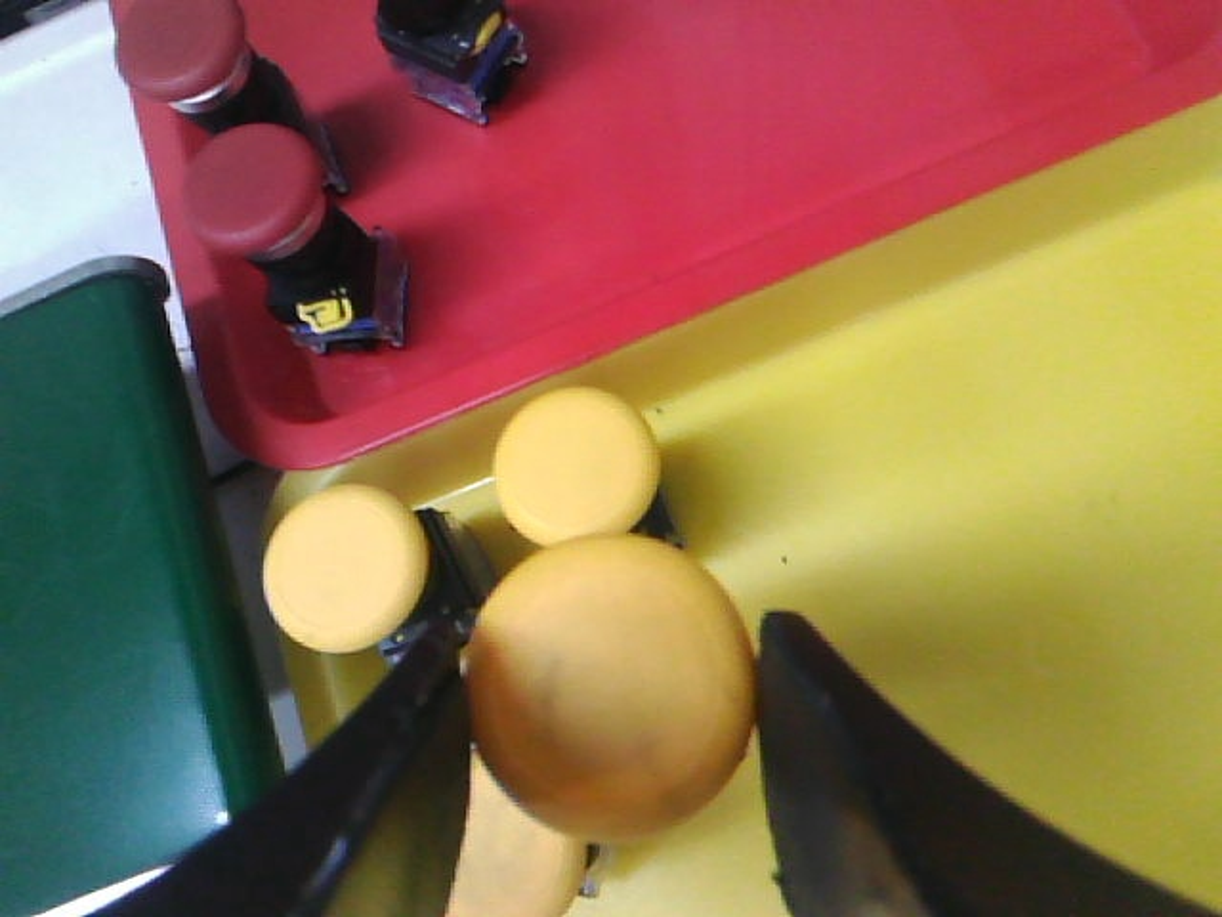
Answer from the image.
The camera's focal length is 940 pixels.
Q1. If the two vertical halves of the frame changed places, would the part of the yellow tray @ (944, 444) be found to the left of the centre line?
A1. yes

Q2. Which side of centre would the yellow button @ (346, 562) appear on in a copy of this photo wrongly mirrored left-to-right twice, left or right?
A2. left

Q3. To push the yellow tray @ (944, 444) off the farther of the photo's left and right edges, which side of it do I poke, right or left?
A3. right

